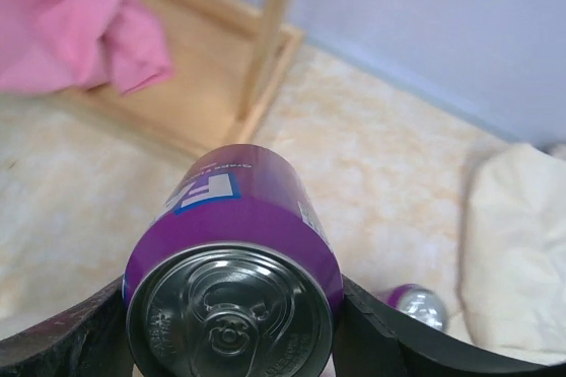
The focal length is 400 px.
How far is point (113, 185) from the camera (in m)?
0.49
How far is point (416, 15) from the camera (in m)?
0.52
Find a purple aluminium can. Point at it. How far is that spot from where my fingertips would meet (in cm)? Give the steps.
Where the fingertips would meet: at (237, 278), depth ~ 14.9 cm
Purple aluminium can: at (232, 279), depth ~ 9.9 cm
Forward = object depth - fingertip depth = 9.9 - 14.9 = -5.0 cm
Right of the fingertips ~ 0.0 cm
Down from the fingertips ~ -0.6 cm
Distance = sqrt(forward**2 + right**2 + down**2) = sqrt((-5.0)**2 + 0.0**2 + (-0.6)**2) = 5.0 cm
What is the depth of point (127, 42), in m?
0.51
